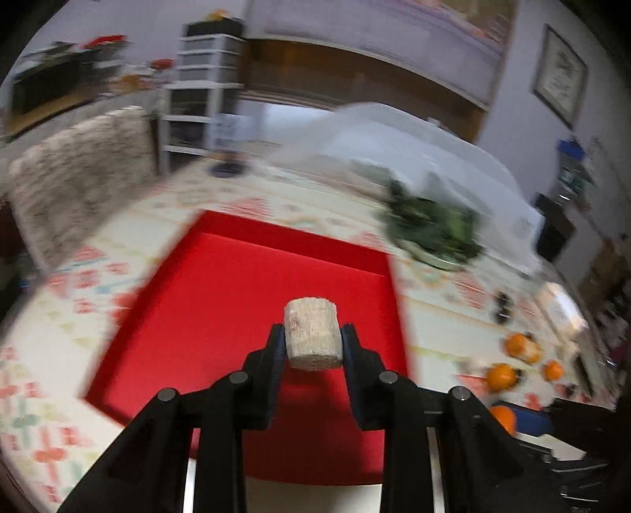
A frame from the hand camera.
Q: How wide is the pale beige cylindrical chunk from the gripper's point of view (mm)?
A: 26 mm
Q: What is the longest dimension of the pale beige cylindrical chunk (mm)?
A: 37 mm
Q: What's the depth to the orange fruit at (498, 412) (mm)?
A: 111 mm
Q: Which is the more distant of the red tray and the pale beige cylindrical chunk?
A: The red tray
